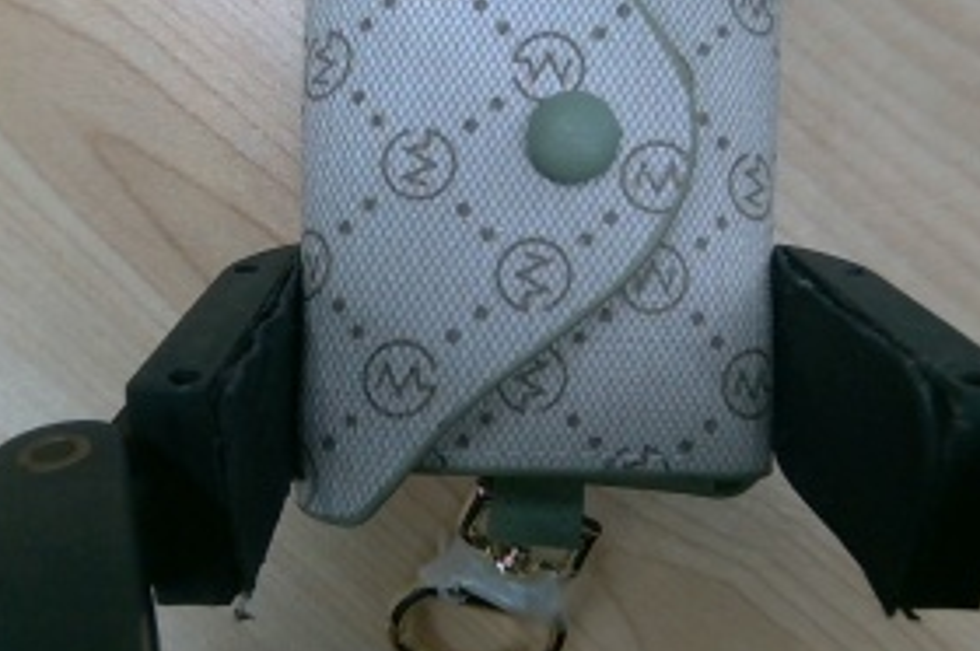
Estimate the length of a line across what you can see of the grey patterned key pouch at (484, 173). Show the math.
True size ≈ 5.3 cm
Edges: (307, 170), (773, 179)
Size in the image = √((773 - 307)² + (179 - 170)²) = 466 px
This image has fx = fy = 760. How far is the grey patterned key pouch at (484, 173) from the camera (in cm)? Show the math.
Depth = focal length × true size / size in the image = 760 × 5.3 / 466 = 8.6 cm
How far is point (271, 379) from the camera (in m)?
0.08
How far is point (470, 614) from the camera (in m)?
0.12
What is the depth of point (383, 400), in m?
0.08
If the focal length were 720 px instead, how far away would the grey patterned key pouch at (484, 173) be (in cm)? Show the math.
Depth = focal length × true size / size in the image = 720 × 5.3 / 466 = 8.2 cm
